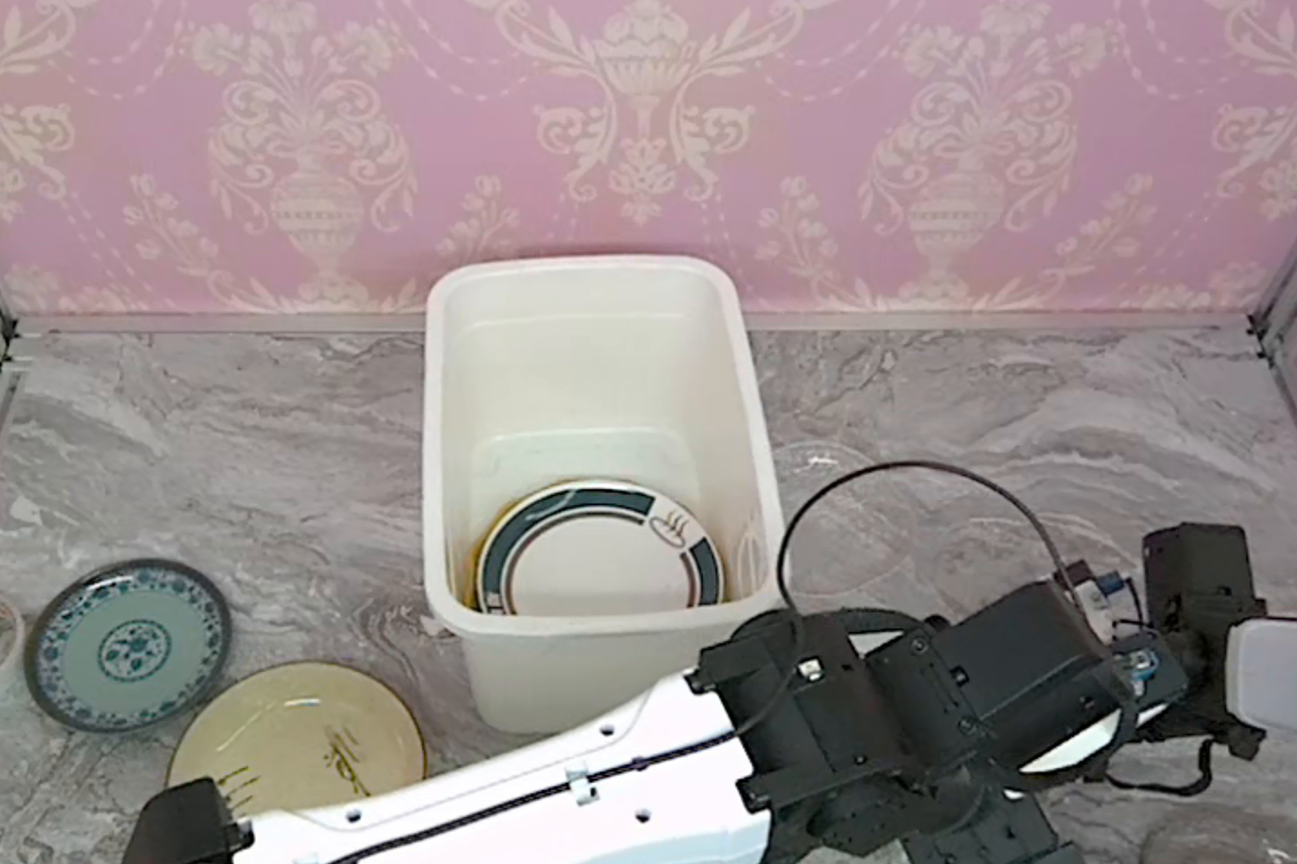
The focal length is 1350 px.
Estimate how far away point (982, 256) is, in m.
1.22
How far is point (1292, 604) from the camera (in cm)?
104.7
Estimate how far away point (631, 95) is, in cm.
108.2
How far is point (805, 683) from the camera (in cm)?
48.9
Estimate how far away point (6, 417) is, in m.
1.20
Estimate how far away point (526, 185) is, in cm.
114.6
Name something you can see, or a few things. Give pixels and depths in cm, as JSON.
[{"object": "teal patterned small plate", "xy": [133, 643], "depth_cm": 101.8}, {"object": "cream plate bamboo pattern", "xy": [299, 736], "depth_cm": 96.2}]
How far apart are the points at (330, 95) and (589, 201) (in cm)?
23.7
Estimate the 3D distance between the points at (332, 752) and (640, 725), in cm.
52.8
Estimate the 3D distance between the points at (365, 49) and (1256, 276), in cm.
83.2
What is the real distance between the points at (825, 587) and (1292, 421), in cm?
50.2
